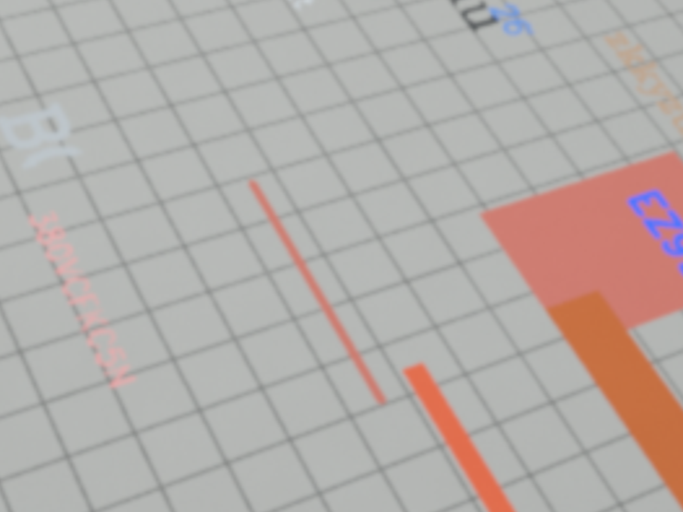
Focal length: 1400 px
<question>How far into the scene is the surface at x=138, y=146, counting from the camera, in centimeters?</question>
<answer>23.4 cm</answer>
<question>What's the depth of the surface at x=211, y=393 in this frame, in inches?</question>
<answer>8.0 in</answer>
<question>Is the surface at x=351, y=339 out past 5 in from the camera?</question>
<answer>yes</answer>
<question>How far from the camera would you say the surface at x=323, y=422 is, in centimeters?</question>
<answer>20.2 cm</answer>
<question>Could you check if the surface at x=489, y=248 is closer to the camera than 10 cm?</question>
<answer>no</answer>
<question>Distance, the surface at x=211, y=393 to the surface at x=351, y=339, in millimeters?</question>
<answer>23 mm</answer>
